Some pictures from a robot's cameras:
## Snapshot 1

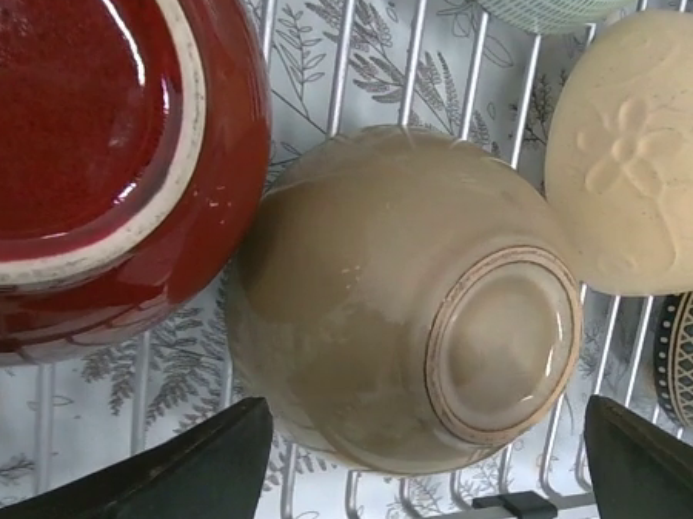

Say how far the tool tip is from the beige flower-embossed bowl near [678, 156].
12.1 centimetres

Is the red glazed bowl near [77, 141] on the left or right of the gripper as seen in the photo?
Left

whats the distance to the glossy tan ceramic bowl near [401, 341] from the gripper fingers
2.1 centimetres

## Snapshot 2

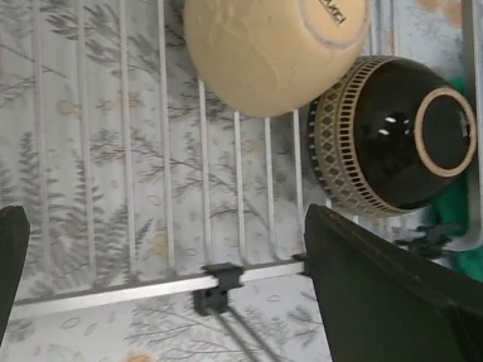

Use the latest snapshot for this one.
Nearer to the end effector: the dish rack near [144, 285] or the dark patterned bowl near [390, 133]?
The dish rack

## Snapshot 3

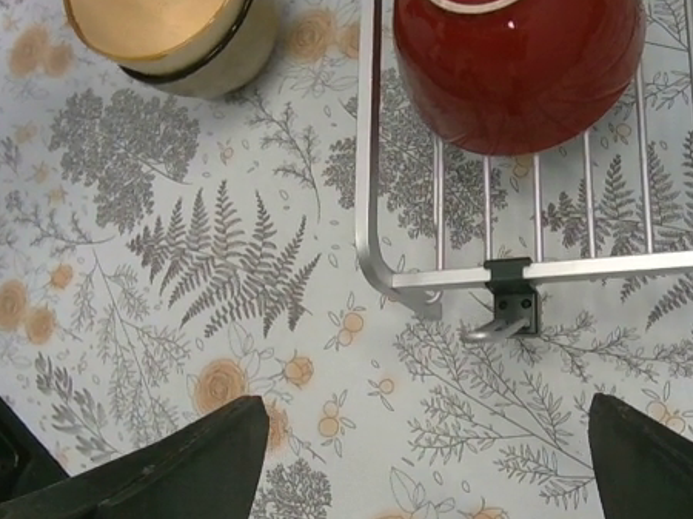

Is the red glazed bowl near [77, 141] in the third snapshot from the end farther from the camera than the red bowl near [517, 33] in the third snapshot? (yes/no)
No

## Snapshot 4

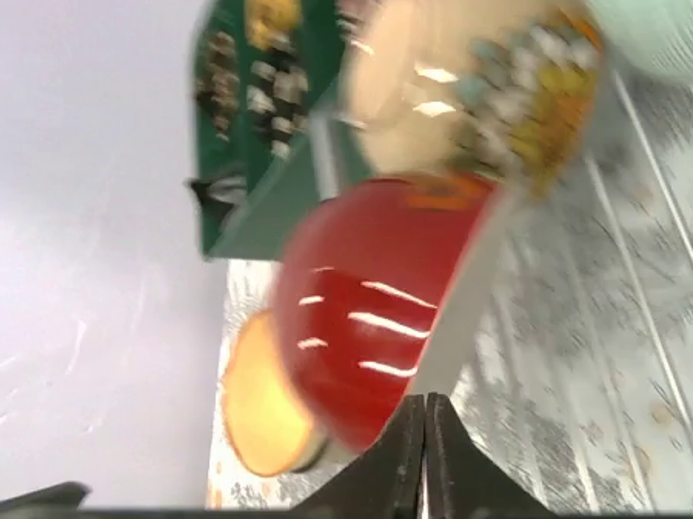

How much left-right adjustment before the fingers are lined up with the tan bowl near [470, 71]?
1.5 centimetres right

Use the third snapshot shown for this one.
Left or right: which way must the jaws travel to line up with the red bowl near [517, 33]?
Right

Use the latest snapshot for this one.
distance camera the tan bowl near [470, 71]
21.6 centimetres

